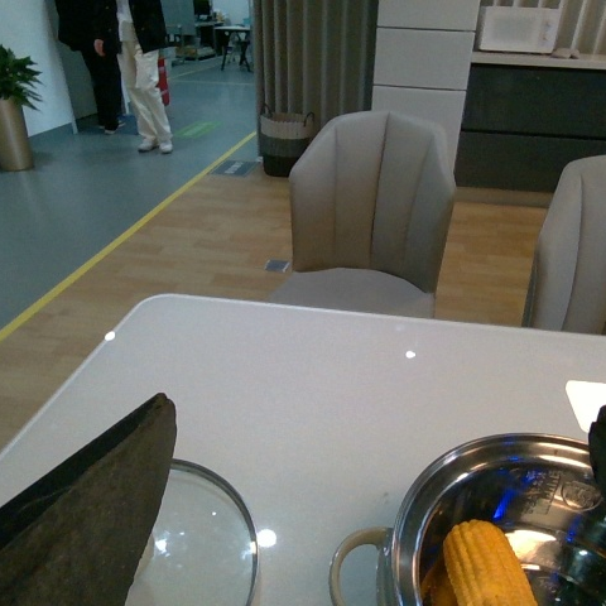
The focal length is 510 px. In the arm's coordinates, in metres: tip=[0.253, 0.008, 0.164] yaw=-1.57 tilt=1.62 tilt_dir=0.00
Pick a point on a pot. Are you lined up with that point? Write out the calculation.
Pot: pixel (528, 482)
Going straight down, the gripper lands: below the picture
Error right in the picture ≈ 0.143 m
Error up in the picture ≈ 0.193 m
Picture right, in the arm's axes = (cos(yaw), sin(yaw)) = (cos(-1.57), sin(-1.57)) = (0.001, -1.000)
Picture up, in the arm's axes = (-sin(yaw), cos(yaw)) = (1.000, 0.001)
Move = error right * picture right + error up * picture up = 0.143 * (0.001, -1.000) + 0.193 * (1.000, 0.001) = (0.193, -0.143) m
Target = tip + move = (0.253, 0.008) + (0.193, -0.143) = (0.446, -0.135) m
Distance to move = sqrt(0.193^2 + (-0.143)^2) = 0.240 m
Lined up (within 0.02 m)? 0.240 >= 0.02, so no
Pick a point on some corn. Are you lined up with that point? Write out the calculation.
Corn: pixel (485, 573)
Going straight down, the gripper lands: below the picture
Error right in the picture ≈ 0.097 m
Error up in the picture ≈ 0.131 m
Picture right, in the arm's axes = (cos(yaw), sin(yaw)) = (cos(-1.57), sin(-1.57)) = (0.001, -1.000)
Picture up, in the arm's axes = (-sin(yaw), cos(yaw)) = (1.000, 0.001)
Move = error right * picture right + error up * picture up = 0.097 * (0.001, -1.000) + 0.131 * (1.000, 0.001) = (0.131, -0.097) m
Target = tip + move = (0.253, 0.008) + (0.131, -0.097) = (0.384, -0.089) m
Distance to move = sqrt(0.131^2 + (-0.097)^2) = 0.163 m
Lined up (within 0.02 m)? 0.163 >= 0.02, so no
